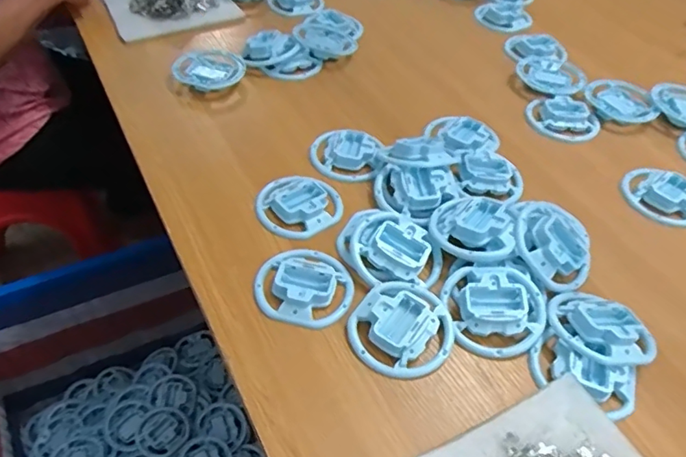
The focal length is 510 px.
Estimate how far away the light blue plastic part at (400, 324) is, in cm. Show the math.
Edges: (346, 330), (454, 330)
True span ≈ 10.7 cm
Apparent span = 454 - 346 = 108 px
Depth = focal length × true span / apparent span = 510 × 10.7 / 108 = 50.5 cm
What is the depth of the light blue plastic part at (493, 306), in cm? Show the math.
Edges: (440, 297), (545, 297)
True span ≈ 10.8 cm
Apparent span = 545 - 440 = 105 px
Depth = focal length × true span / apparent span = 510 × 10.8 / 105 = 52.5 cm
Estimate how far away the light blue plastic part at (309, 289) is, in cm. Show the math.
Edges: (253, 289), (354, 289)
True span ≈ 10.8 cm
Apparent span = 354 - 253 = 101 px
Depth = focal length × true span / apparent span = 510 × 10.8 / 101 = 54.5 cm
